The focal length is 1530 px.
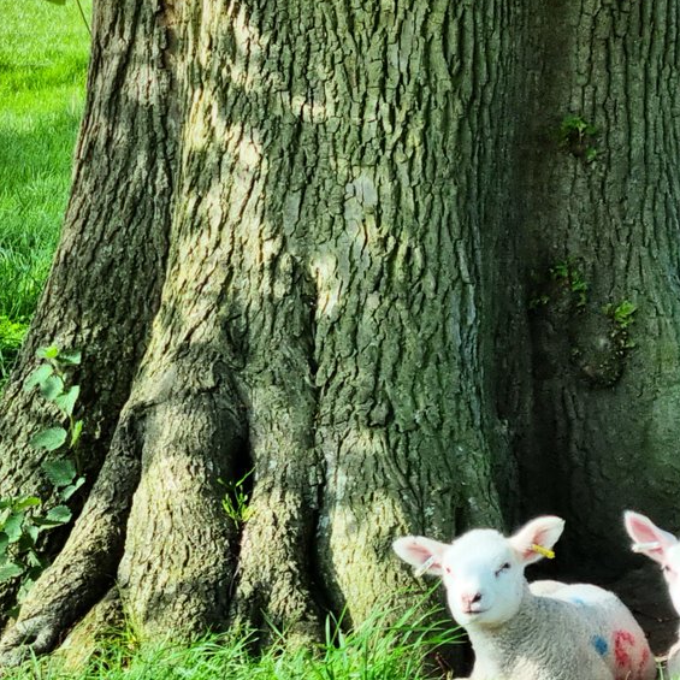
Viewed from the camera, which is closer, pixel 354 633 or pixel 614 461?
pixel 354 633

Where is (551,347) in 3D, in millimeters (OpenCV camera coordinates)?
(712, 25, 5150)

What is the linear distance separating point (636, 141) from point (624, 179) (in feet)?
0.47

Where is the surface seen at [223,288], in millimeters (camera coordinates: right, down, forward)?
(-358, -162, 4781)

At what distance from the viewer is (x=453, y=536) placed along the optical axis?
453cm

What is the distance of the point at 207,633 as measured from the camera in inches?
174

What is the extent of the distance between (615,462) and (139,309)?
167 centimetres

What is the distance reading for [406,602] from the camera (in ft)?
14.5

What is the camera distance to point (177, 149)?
5101mm

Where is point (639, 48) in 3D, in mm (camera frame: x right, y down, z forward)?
(1014, -985, 5083)

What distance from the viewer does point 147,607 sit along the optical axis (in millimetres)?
4517

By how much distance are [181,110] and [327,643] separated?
1.82 metres

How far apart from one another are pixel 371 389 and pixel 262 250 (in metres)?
0.55

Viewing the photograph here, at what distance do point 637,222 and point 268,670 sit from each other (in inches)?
81.3

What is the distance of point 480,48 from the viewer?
15.4 ft

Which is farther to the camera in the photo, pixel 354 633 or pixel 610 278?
pixel 610 278

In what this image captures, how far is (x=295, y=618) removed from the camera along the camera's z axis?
4.45m

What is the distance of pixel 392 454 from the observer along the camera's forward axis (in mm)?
4546

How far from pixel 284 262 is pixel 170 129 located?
2.42ft

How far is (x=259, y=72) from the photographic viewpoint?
15.5 ft
